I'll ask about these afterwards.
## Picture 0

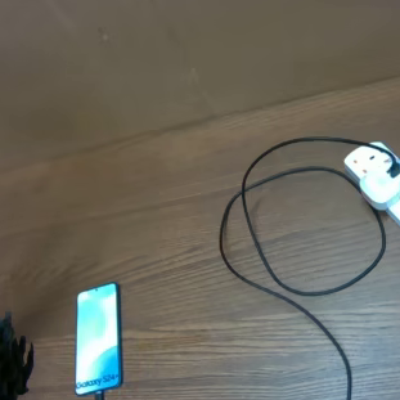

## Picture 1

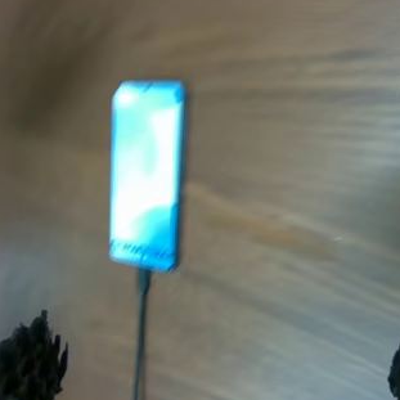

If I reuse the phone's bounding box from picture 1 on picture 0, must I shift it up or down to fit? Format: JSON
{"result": "down"}
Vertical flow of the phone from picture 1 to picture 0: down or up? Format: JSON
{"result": "down"}
